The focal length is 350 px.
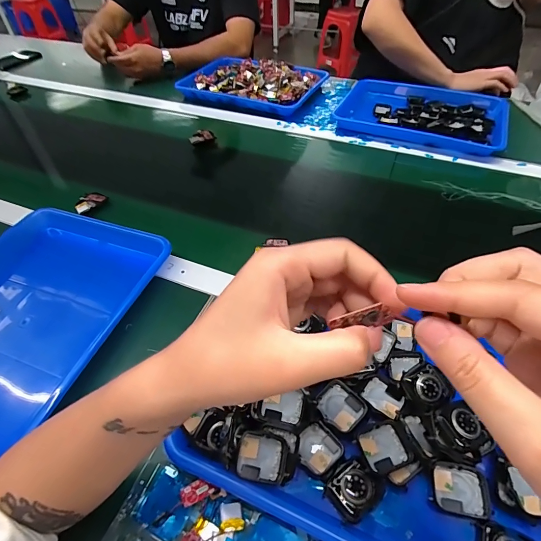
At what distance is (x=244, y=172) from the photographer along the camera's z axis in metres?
1.765

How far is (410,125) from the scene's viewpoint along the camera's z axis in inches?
27.69

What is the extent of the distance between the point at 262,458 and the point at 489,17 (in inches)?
47.33

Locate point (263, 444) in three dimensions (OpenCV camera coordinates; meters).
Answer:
(-0.006, 0.150, 0.298)

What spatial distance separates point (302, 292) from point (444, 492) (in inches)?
9.49

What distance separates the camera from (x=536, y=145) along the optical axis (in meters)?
0.724

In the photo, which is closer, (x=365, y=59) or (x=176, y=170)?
(x=365, y=59)

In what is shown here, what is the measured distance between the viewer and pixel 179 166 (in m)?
1.589

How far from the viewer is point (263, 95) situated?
819 mm

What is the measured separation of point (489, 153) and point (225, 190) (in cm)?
129.5

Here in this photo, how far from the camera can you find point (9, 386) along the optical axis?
1.264 ft

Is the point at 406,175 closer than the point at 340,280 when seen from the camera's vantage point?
No

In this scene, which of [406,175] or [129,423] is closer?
[129,423]

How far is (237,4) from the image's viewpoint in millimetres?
1110

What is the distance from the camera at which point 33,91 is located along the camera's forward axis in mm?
1043

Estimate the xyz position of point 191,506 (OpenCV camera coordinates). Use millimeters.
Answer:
(-68, 203, 298)

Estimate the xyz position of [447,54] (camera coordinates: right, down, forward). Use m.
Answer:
(0.499, -0.609, 0.975)

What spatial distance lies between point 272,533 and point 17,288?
49.9 centimetres

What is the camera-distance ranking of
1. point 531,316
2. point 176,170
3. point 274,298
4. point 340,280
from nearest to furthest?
point 531,316
point 274,298
point 340,280
point 176,170

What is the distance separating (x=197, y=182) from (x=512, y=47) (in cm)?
126.7

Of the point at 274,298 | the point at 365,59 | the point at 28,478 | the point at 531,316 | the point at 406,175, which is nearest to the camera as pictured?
the point at 531,316

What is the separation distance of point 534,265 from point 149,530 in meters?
0.343

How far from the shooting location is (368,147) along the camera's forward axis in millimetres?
687
